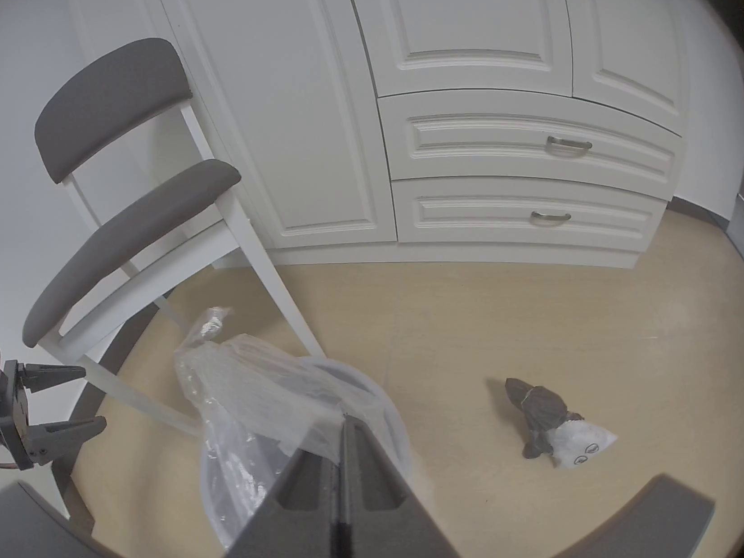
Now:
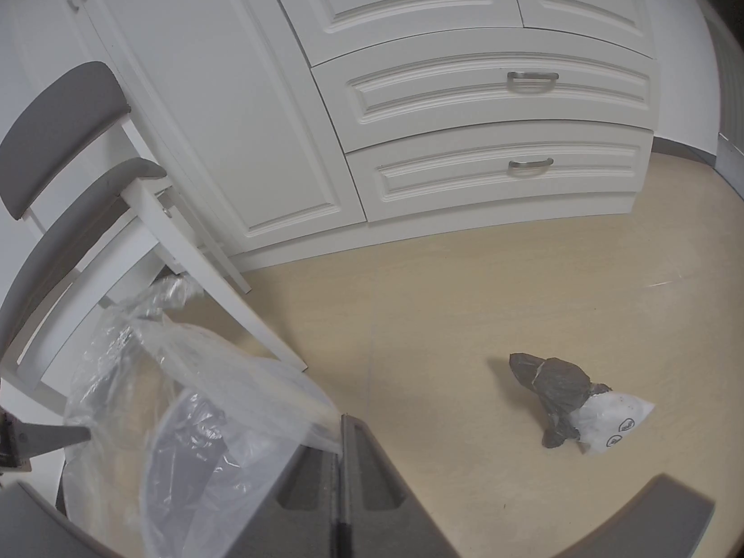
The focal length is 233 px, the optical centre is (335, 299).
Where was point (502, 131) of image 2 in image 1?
[532, 185]
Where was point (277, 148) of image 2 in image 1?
[330, 163]
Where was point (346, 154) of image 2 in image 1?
[392, 181]
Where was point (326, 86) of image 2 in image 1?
[388, 117]
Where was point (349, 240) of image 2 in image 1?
[377, 255]
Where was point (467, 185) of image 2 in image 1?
[491, 225]
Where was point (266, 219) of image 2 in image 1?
[304, 223]
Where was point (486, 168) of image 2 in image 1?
[511, 214]
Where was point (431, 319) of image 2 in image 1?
[443, 338]
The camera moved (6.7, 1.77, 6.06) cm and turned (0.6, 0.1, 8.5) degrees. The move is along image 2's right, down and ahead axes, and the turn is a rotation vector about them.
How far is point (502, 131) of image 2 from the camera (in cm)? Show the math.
Match in image 1: (532, 185)
Lens distortion: too large to triangulate
Depth by eye ≈ 33.7 cm
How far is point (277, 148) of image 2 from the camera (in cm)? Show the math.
Match in image 1: (330, 163)
Lens distortion: too large to triangulate
Depth by eye ≈ 44.7 cm
